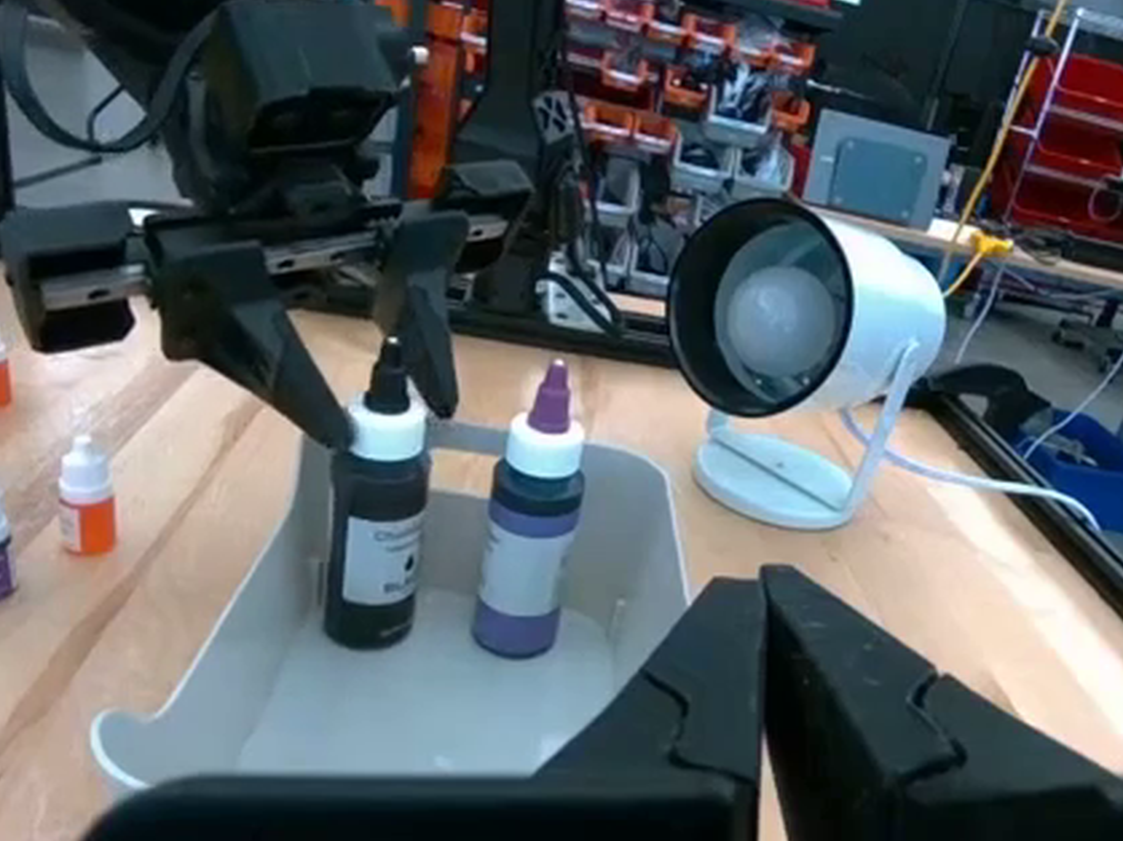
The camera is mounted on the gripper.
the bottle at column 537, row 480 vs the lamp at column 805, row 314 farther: the lamp
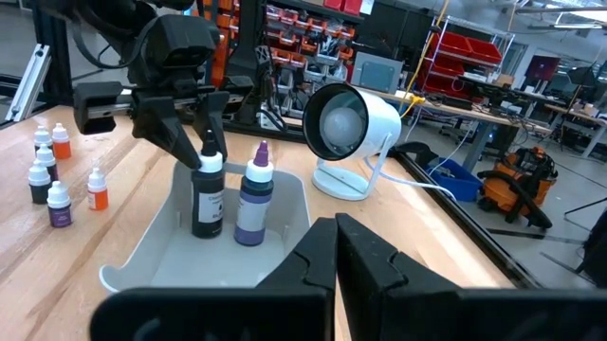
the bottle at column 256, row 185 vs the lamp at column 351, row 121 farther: the lamp
